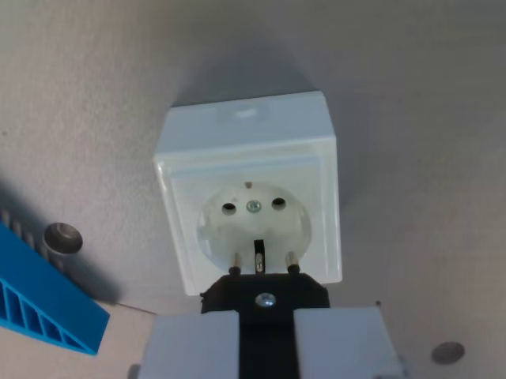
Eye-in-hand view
> Horizontal direction for moving the grey metal work plate at pixel (408,73) to the blue ribbed plastic wedge? (left/right)
left
> if the fingers only open to 10cm, is the square white plastic wall socket narrow enough for them?
yes
> To get to the square white plastic wall socket, must the grey metal work plate at pixel (408,73) move right or left in the picture?
left
> With the grey metal work plate at pixel (408,73) as the fixed target, is the blue ribbed plastic wedge moved down or up in the image?
up
> Relative to the photo, should the square white plastic wall socket be pushed down or up so it arrives at the grey metal work plate at pixel (408,73)?
up
